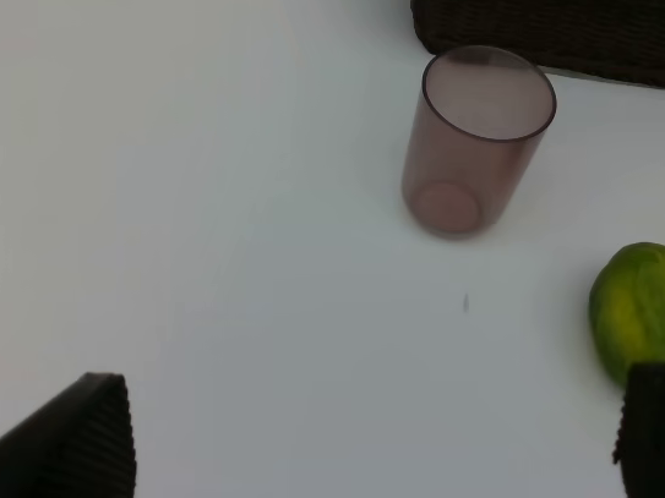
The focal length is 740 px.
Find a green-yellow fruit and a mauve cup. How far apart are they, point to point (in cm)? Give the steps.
Green-yellow fruit: pixel (654, 308), depth ≈ 36.0 cm
Mauve cup: pixel (474, 143), depth ≈ 35.5 cm
Offset across the image ≈ 11.8 cm
Depth offset = 36.0 − 35.5 = 0.5 cm
Straight-line distance = √(offset across the image² + depth offset²) = √(11.8² + 0.5²) = 11.8 cm
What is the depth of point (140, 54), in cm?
49.5
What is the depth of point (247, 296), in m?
0.399
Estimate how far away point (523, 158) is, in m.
0.376
